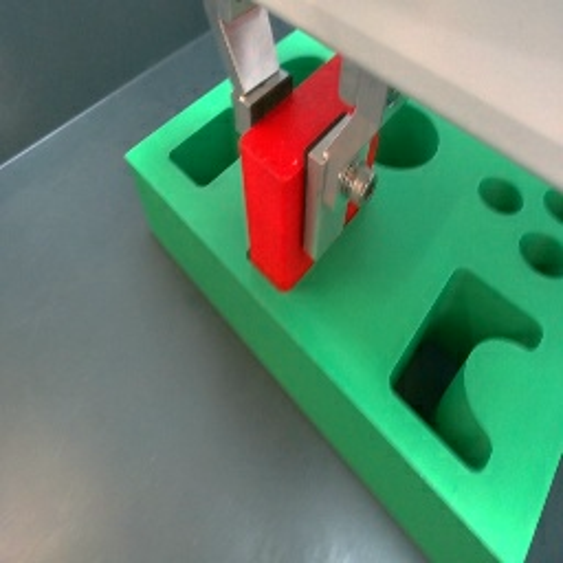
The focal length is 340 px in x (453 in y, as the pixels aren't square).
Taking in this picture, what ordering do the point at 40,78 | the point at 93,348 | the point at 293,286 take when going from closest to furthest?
the point at 293,286, the point at 93,348, the point at 40,78

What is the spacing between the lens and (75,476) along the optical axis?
0.548 ft

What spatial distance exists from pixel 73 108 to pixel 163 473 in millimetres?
269

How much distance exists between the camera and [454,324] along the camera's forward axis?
0.177 meters

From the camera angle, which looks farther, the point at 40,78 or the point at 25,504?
the point at 40,78

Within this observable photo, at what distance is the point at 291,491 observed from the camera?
16.1 cm

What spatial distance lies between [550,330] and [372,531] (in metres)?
0.099

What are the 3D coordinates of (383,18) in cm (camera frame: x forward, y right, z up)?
(7.0, 2.2, 4.1)

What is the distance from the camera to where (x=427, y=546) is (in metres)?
0.140

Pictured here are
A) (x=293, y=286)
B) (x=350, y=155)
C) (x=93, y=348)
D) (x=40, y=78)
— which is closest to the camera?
(x=350, y=155)

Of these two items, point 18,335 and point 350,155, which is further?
point 18,335

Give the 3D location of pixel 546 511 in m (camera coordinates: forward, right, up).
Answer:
(0.153, 0.122, -0.077)

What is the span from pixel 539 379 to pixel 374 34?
0.121m

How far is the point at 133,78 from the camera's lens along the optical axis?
0.338m

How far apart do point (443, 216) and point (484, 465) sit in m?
0.089

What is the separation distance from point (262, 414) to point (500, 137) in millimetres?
144

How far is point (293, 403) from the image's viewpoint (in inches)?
7.10

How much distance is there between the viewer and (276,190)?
0.399 feet

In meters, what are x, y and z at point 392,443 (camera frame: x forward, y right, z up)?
(0.123, 0.042, -0.044)

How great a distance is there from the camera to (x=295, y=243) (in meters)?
0.142

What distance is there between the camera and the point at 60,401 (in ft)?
0.607

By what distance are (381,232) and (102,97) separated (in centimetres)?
29.0

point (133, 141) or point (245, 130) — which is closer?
point (245, 130)
